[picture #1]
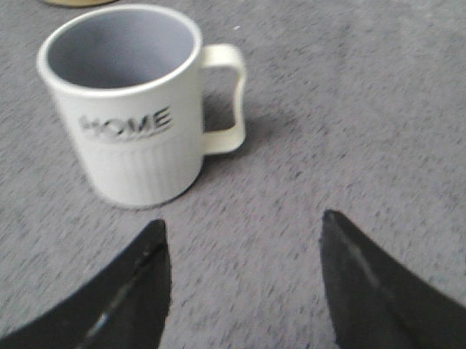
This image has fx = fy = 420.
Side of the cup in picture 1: left.
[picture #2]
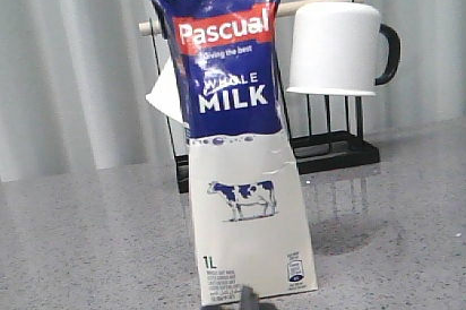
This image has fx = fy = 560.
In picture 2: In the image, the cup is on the right.
